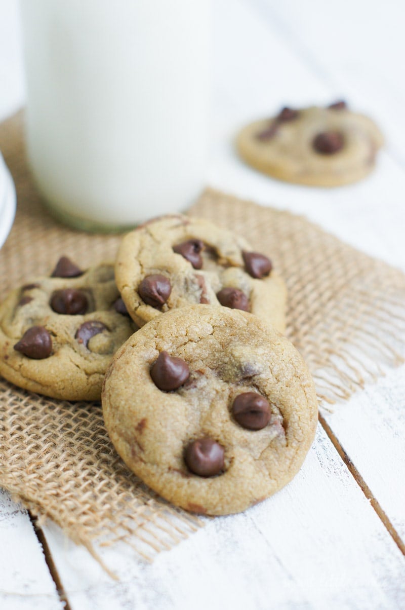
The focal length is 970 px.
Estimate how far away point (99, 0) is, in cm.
35.7
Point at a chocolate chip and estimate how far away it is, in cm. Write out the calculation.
Location: (204, 457)
Edges: (185, 451), (223, 463)
Apparent size = √((223 − 185)² + (463 − 451)²) = 40 px
Real size ≈ 1.2 cm
Depth = focal length × real size ÷ apparent size = 970 × 1.2 ÷ 40 = 29.1 cm
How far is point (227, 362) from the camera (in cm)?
30.9
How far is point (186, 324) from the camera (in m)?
0.315
